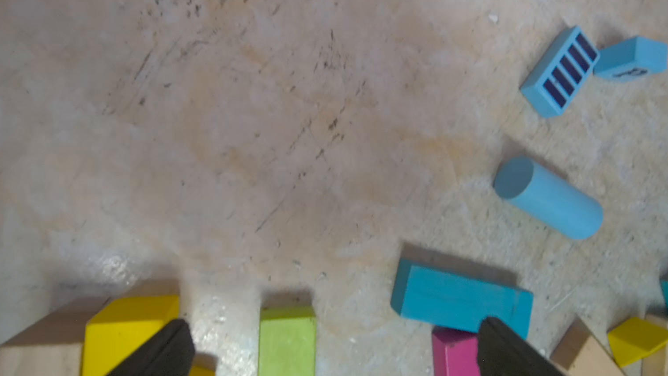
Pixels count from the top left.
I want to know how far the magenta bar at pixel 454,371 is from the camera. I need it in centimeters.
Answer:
about 17.5 centimeters
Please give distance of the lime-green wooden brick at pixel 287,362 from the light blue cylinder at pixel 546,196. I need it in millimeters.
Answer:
about 173 millimeters
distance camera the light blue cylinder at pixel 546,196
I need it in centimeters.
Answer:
about 18.0 centimeters
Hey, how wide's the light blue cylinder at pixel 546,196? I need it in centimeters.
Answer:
about 2.8 centimeters
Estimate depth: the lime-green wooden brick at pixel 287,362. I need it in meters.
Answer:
about 0.154 meters
